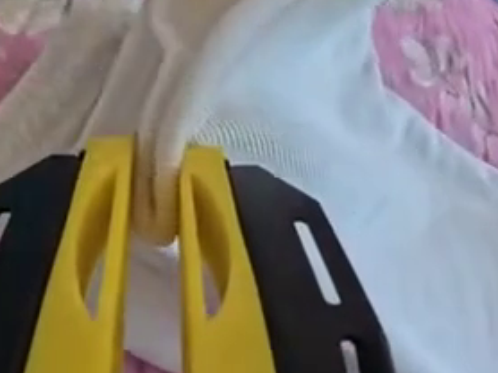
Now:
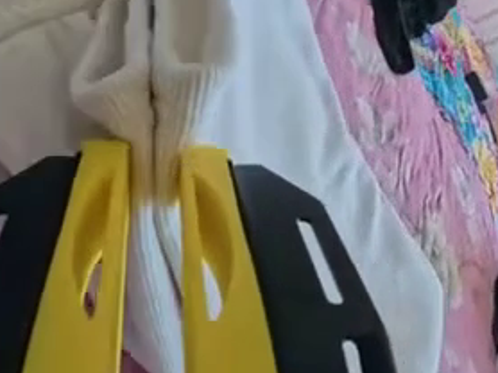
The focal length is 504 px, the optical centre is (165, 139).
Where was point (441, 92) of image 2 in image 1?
out of view
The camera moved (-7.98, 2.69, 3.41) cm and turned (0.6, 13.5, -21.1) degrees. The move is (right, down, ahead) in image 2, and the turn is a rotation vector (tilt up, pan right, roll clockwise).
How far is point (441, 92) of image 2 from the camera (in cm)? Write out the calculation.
In image 1: out of view, so can't triangulate
Estimated depth ≈ 109.4 cm
